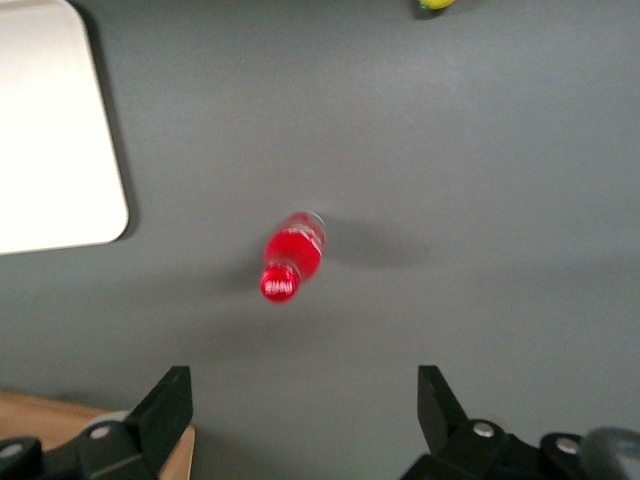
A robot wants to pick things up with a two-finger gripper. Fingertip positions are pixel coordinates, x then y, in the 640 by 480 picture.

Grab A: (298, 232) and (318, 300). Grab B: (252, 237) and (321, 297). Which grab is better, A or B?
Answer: B

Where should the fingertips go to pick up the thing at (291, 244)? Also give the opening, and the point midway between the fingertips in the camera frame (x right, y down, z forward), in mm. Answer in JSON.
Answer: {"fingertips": [[254, 253], [317, 277]], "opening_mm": 51, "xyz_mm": [-30, 19, 297]}

